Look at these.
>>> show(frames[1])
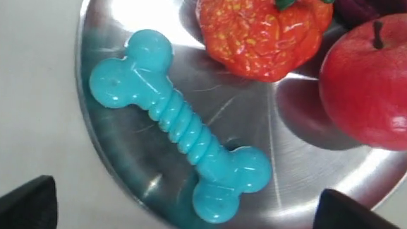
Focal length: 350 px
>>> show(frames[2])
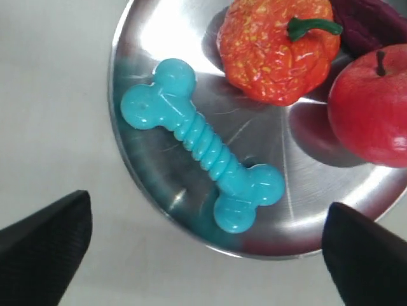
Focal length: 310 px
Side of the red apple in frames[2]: right.
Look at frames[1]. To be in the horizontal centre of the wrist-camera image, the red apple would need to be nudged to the left.
